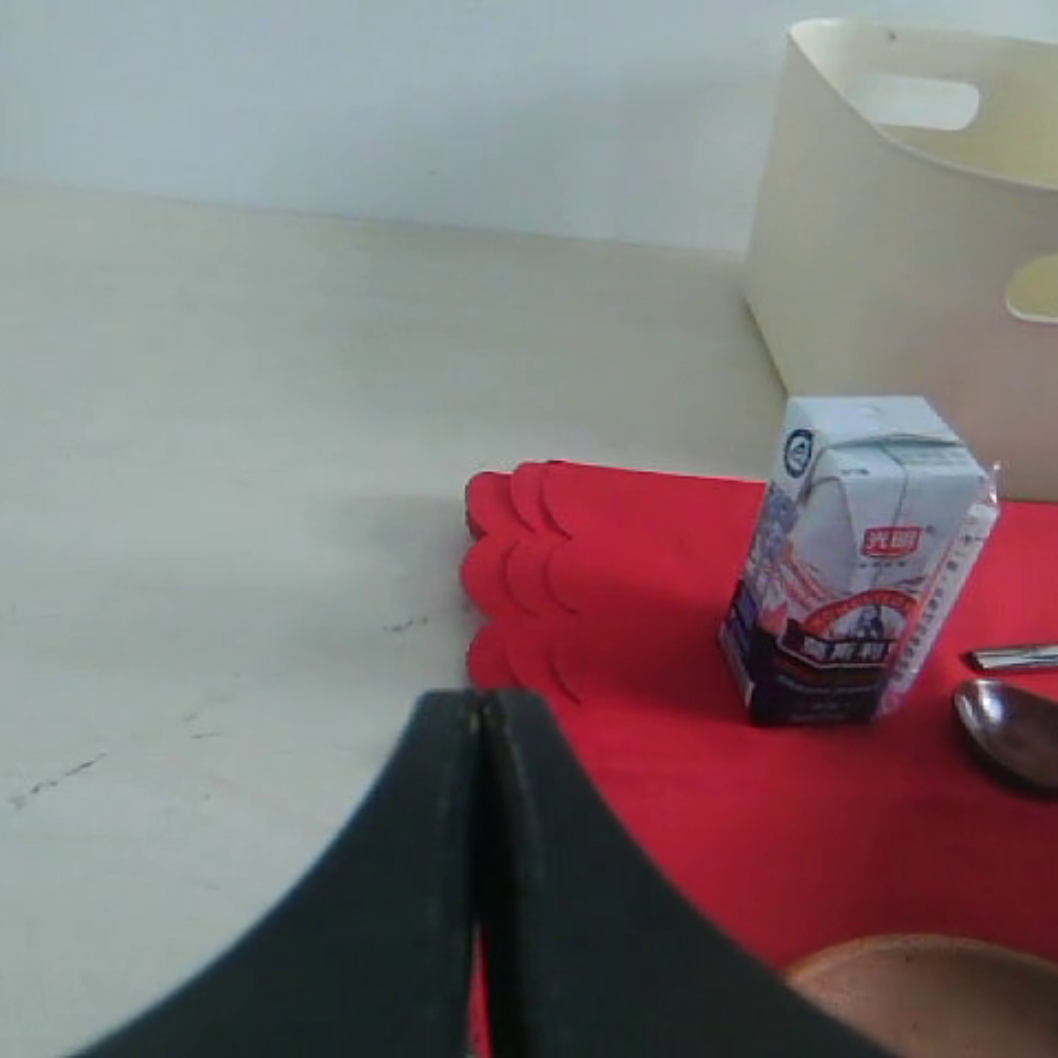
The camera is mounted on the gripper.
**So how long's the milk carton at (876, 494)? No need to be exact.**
106 millimetres

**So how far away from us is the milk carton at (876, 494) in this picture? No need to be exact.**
292 millimetres

